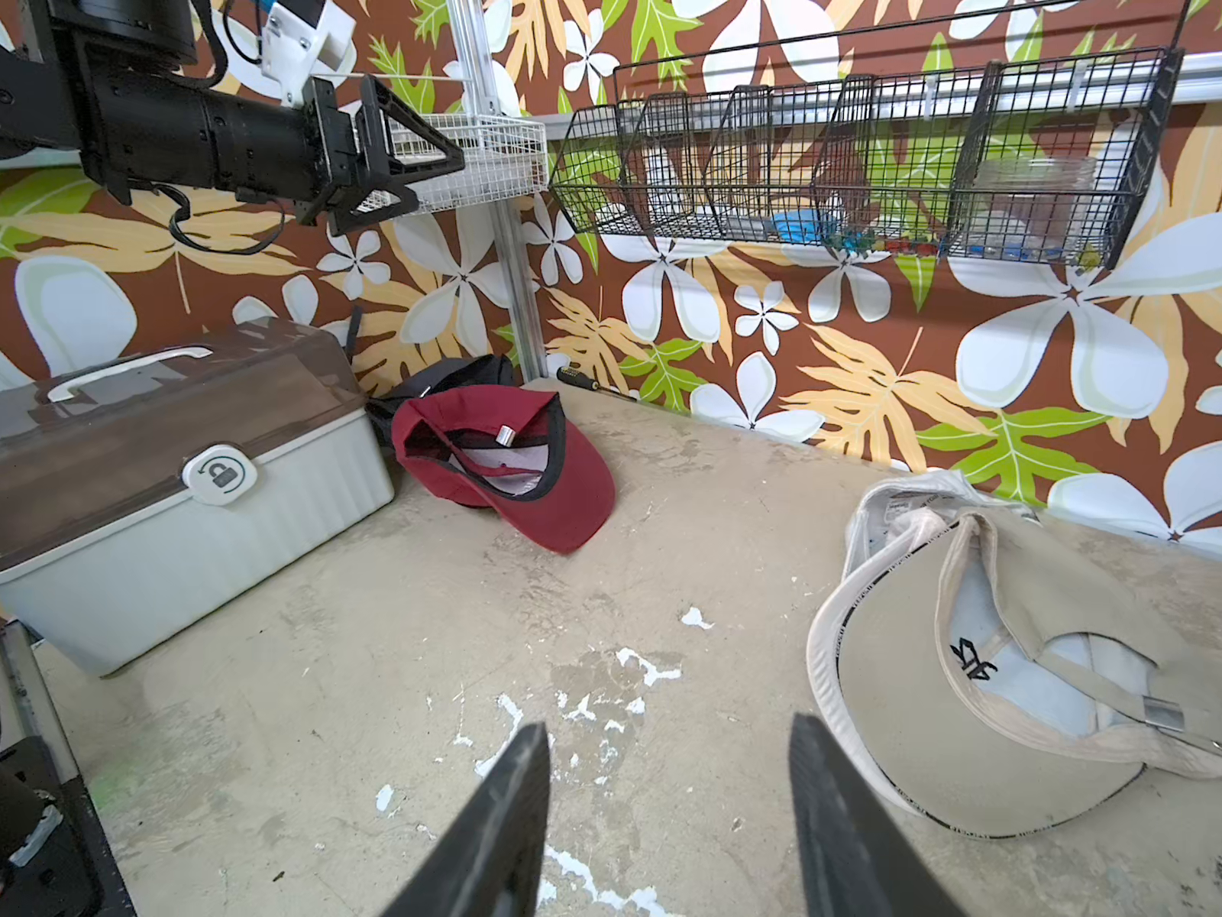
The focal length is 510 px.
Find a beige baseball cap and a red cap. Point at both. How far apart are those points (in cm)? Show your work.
Beige baseball cap: at (1023, 685), depth ≈ 38.2 cm
Red cap: at (488, 444), depth ≈ 65.2 cm
Gap in the image plane ≈ 52.0 cm
Depth gap = 65.2 − 38.2 = 27.0 cm
Total distance = √(gap in the image plane² + depth gap²) = √(52.0² + 27.0²) = 58.6 cm
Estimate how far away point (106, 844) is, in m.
0.366
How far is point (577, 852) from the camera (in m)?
0.339
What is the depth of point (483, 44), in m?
0.779
